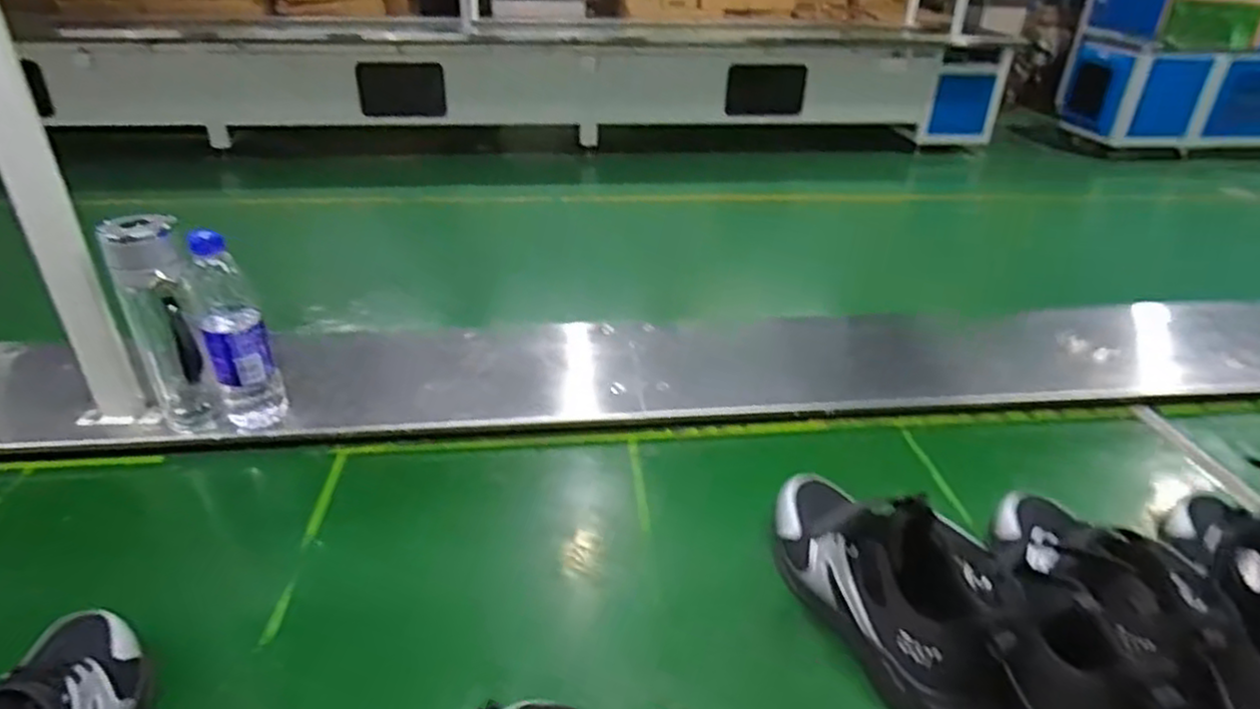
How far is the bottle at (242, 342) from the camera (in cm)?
78.7
